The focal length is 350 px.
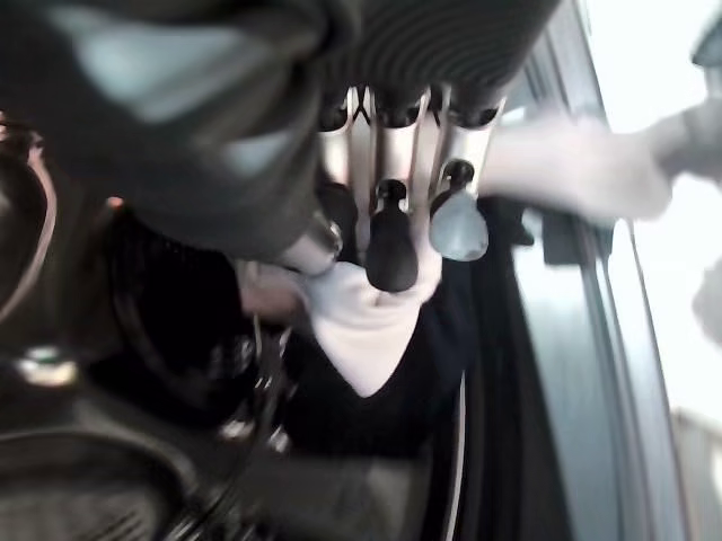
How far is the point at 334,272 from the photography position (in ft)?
0.431

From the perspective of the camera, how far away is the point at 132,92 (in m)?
0.045

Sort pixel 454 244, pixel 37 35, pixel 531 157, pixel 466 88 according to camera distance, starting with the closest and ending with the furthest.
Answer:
pixel 37 35
pixel 466 88
pixel 454 244
pixel 531 157

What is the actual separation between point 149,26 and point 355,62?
3.4cm

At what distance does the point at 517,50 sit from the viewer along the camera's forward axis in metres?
0.062

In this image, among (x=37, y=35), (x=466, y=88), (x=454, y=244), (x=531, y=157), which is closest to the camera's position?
(x=37, y=35)

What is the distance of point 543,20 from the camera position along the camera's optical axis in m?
0.058

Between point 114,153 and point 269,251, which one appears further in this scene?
point 269,251

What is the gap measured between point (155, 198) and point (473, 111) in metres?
0.077

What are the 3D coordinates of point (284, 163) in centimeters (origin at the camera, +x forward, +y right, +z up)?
(6.6, -1.1, 2.3)

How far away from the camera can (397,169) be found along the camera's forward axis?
0.117 metres

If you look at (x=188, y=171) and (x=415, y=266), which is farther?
(x=415, y=266)

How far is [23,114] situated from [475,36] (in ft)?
0.223

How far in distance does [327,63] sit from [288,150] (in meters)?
0.016

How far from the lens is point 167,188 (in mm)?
62

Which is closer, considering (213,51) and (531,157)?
(213,51)

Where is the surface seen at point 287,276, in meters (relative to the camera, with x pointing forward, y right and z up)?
(0.151, -0.024, 0.005)

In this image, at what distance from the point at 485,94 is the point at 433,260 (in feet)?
0.215

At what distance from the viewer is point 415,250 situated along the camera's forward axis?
123mm

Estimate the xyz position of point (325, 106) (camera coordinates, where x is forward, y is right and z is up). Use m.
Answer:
(0.096, -0.005, 0.049)

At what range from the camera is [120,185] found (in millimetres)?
62

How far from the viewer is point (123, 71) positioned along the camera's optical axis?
1.70 inches
